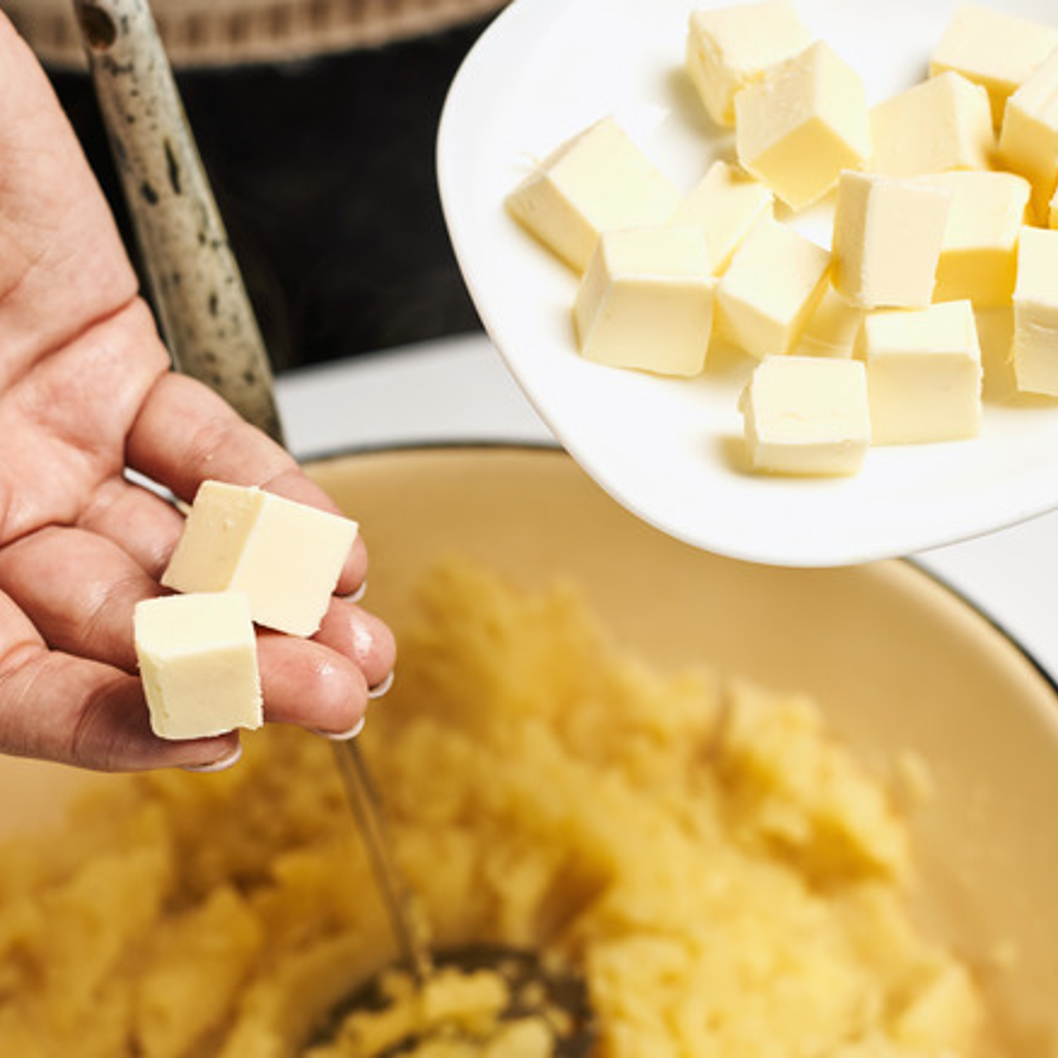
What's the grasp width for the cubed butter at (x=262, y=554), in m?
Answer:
Approximately 0.019 meters.
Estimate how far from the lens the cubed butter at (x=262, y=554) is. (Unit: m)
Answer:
Depth: 0.330 meters.
